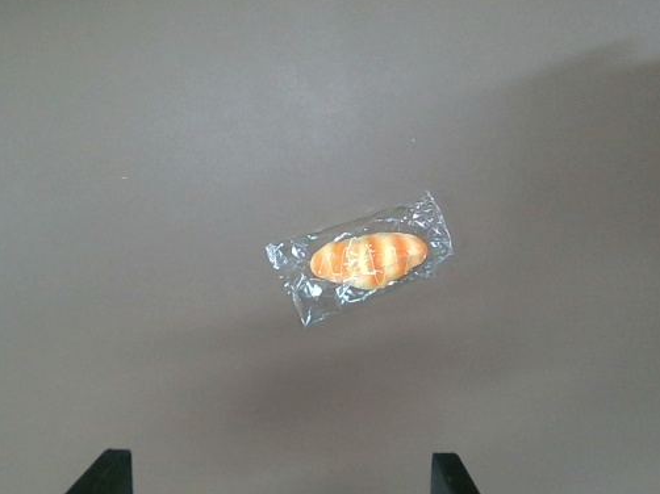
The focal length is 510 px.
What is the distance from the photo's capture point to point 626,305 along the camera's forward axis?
629 mm

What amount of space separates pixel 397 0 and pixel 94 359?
55.0cm

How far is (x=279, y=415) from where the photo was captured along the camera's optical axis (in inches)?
24.75

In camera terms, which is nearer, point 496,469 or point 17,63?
point 17,63

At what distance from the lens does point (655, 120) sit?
60.5 centimetres

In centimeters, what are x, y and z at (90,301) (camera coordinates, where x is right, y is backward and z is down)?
(-29.0, -60.3, 6.6)

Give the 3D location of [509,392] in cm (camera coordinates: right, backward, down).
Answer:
(22.5, -63.6, 18.2)

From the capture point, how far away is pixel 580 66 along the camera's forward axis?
0.59 meters

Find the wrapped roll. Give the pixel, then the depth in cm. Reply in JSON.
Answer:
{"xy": [364, 259], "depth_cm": 59.3}

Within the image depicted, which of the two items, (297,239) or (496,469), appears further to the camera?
(496,469)

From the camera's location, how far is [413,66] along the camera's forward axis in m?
0.59

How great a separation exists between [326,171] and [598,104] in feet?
1.06

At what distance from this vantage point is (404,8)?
0.58 meters

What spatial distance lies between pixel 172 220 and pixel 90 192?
3.96 inches

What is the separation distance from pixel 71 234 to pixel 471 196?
0.47 m

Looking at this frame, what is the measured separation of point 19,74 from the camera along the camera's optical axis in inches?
22.42

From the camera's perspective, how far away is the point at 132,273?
1.971ft
